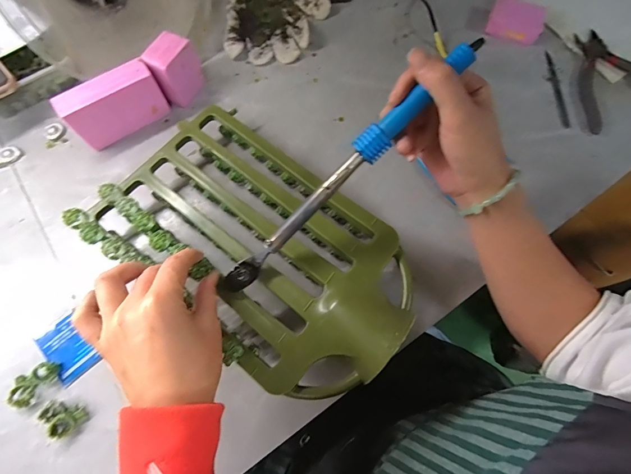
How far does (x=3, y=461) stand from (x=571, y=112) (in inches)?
31.03

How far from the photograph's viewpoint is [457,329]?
111.0 cm

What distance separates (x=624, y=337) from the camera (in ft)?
0.897

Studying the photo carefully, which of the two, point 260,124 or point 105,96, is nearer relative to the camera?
point 105,96

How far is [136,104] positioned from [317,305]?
1.080ft

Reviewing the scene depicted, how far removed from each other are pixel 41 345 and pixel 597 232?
40.19 inches

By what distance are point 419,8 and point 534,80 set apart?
209mm

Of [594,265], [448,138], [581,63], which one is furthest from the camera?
[594,265]

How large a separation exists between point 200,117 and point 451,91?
28.7cm

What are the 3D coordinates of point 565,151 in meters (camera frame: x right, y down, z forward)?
(0.334, -0.114, 0.455)

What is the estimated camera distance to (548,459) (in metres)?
0.215

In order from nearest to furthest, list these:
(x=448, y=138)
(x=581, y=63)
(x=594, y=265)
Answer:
(x=448, y=138) → (x=581, y=63) → (x=594, y=265)

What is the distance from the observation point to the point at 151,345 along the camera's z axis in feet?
0.752

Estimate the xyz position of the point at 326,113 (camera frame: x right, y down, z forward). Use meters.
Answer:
(0.015, -0.170, 0.469)

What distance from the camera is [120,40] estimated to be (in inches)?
18.63

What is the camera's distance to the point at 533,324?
1.102ft

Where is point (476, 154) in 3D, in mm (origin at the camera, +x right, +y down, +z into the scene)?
(129, -66, 273)

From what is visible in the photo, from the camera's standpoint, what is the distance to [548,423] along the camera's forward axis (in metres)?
0.244

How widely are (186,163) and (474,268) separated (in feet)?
1.139

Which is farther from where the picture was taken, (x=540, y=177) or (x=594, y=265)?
(x=594, y=265)

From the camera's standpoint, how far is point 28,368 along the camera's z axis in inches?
13.82

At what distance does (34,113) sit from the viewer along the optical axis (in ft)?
1.481
